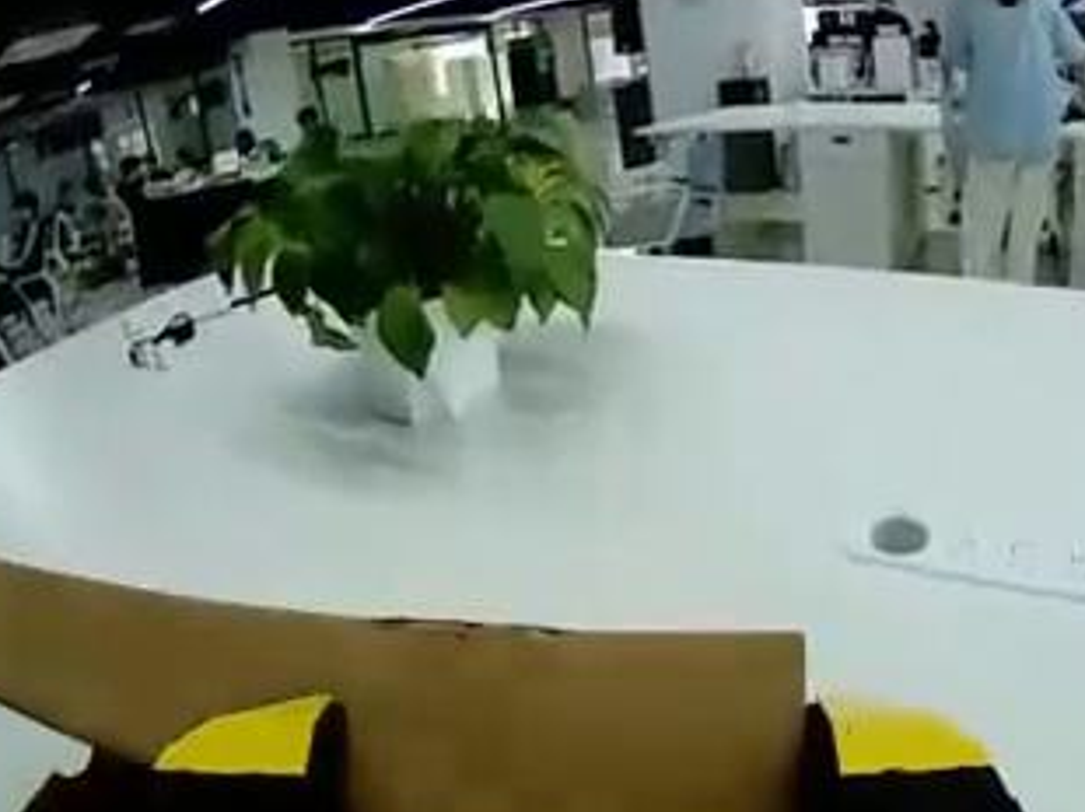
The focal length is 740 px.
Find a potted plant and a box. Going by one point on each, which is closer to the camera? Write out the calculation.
Potted plant: at (407, 243), depth ≈ 59.4 cm
Box: at (572, 799), depth ≈ 10.0 cm
Depths: 10.0 < 59.4
Closer to the camera: box
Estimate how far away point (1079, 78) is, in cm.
192.6
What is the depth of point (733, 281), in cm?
98.2
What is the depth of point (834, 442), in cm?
57.1
